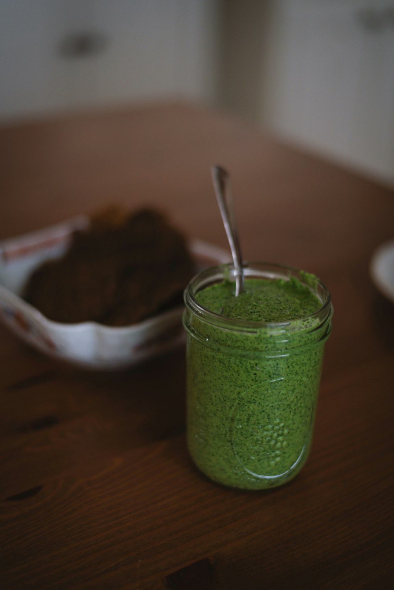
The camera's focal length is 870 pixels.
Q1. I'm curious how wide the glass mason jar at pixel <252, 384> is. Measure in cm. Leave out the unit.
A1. 7.0

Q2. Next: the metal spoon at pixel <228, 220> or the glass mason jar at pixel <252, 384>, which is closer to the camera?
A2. glass mason jar

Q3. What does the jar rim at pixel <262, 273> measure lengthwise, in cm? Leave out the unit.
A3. 8.0

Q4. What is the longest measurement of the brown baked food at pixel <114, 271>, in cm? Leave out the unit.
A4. 11.6

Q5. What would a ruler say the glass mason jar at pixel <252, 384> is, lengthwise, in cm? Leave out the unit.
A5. 12.0

